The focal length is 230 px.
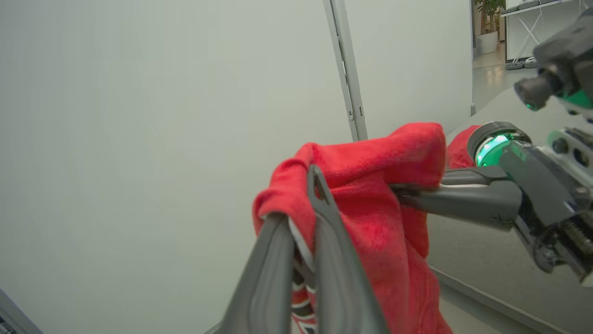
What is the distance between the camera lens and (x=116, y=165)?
1.483 feet

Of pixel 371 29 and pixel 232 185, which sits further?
pixel 371 29

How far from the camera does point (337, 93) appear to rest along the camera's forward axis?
77.2 cm

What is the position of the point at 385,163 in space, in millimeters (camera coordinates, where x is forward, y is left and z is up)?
(110, -43, -3)

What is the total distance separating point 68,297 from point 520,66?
169.51 inches

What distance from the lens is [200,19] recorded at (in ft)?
1.615

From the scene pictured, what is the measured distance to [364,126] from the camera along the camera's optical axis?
2.844 feet

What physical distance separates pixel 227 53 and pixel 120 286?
0.599 metres

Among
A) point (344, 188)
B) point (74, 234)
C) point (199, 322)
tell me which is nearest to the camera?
point (344, 188)

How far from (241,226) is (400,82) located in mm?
841

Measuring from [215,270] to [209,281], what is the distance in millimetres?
34

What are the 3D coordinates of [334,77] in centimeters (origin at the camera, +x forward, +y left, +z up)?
(75.5, -12.2, 27.3)

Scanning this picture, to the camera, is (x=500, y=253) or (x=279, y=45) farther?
(x=279, y=45)

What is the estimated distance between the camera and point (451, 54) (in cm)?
113.9

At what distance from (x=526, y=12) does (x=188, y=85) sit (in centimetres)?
393.2

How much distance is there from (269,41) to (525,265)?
2.460ft

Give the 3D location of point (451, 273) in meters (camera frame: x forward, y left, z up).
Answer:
(0.542, -0.381, -0.287)

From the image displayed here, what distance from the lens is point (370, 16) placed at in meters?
0.802

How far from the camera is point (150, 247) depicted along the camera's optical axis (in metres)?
0.512

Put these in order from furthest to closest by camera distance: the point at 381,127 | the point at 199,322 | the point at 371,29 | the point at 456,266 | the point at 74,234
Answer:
the point at 381,127 > the point at 371,29 > the point at 199,322 > the point at 456,266 > the point at 74,234

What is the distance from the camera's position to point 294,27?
640 millimetres

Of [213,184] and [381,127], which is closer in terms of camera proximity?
[213,184]

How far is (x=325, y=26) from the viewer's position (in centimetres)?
70.6
